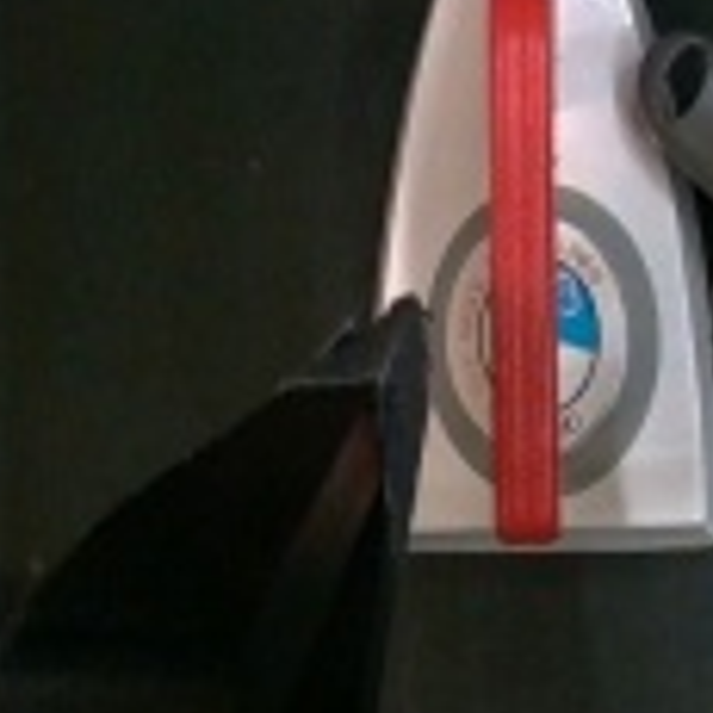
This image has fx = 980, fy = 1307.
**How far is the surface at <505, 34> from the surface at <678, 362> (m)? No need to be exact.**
0.06m

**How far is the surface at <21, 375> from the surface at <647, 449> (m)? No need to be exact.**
0.16m

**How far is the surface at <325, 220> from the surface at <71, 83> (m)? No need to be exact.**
0.08m

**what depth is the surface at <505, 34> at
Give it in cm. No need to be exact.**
17cm

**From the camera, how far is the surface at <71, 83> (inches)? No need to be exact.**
10in

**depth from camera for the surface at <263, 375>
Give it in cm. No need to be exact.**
25cm

